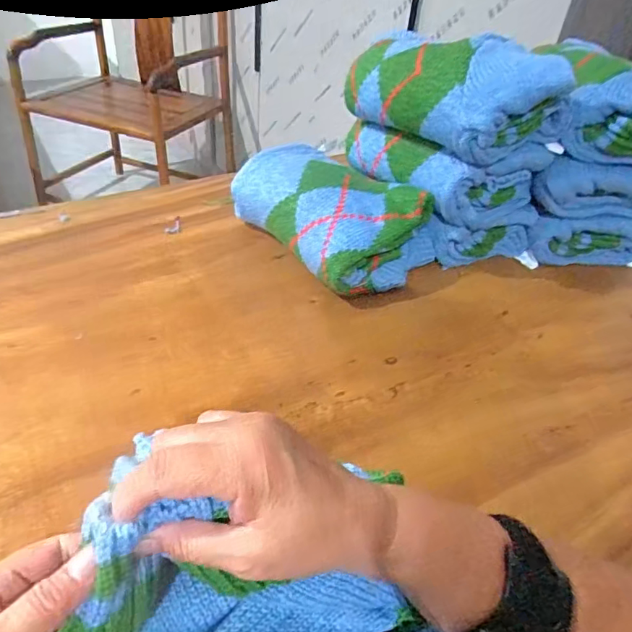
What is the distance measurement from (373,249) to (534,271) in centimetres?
27.8

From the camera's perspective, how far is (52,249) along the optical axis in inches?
25.63

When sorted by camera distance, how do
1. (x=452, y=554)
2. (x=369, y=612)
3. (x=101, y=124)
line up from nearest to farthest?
(x=452, y=554), (x=369, y=612), (x=101, y=124)

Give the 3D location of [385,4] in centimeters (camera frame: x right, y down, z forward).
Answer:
(17.1, -77.1, 127.0)

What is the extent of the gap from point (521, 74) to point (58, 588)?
0.60 metres

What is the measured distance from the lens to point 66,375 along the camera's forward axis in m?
0.49

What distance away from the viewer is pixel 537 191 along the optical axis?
2.185ft

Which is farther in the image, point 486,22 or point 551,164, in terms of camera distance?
point 486,22

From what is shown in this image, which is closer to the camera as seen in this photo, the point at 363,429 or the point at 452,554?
the point at 452,554

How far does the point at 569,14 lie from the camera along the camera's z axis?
3.072ft

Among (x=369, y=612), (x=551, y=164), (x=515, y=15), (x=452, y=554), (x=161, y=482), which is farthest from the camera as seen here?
(x=515, y=15)

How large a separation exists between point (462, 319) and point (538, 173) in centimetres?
21.6

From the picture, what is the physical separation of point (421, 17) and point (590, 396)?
100.5cm

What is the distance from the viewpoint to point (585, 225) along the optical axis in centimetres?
68.5

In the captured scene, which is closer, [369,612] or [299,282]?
[369,612]

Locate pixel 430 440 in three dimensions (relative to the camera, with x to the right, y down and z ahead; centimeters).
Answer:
(10.5, 11.4, 47.0)

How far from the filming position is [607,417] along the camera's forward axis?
1.621 feet

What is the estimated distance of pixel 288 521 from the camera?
0.23 m

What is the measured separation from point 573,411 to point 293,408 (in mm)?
276

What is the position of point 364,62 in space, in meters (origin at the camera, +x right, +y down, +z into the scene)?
(0.065, -0.337, 0.682)

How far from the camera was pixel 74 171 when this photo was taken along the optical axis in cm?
243.4

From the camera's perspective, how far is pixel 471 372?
0.54 metres

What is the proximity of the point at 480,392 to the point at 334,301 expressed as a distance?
0.19m
